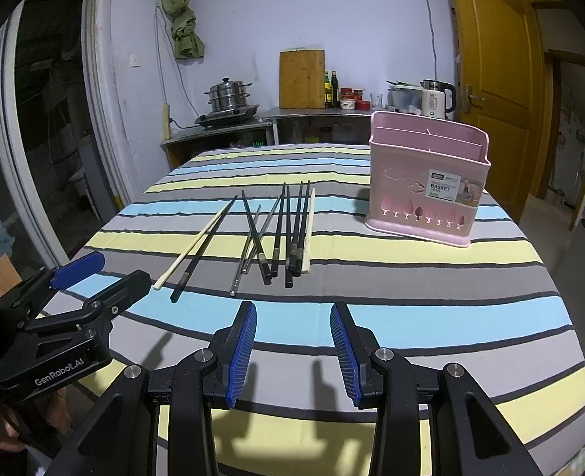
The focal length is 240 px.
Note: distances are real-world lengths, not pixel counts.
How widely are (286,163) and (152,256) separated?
13.90 inches

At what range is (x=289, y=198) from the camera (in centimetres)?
38.0

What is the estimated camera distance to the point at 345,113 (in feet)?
3.87

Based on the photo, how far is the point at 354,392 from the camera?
6.4cm

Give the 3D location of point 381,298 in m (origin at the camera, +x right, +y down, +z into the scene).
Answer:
(0.080, 0.054, 0.205)

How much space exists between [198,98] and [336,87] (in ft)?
3.42

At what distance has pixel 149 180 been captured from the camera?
4.280 feet

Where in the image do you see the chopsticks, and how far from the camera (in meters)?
[278,235], 0.300 meters

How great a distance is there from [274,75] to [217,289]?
1707 millimetres

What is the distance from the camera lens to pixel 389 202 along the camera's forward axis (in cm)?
27.4

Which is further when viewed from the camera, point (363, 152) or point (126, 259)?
point (363, 152)

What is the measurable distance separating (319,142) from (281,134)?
11.81 inches

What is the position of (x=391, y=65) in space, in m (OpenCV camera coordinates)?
(0.683, -1.195, 1.271)

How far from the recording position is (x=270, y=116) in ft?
4.03

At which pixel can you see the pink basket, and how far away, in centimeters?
(427, 187), 24.1 centimeters

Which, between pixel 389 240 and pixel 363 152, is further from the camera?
pixel 363 152

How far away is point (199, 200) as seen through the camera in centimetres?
41.2

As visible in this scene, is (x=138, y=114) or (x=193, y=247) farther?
(x=138, y=114)

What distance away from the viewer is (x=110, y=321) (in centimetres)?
10.2
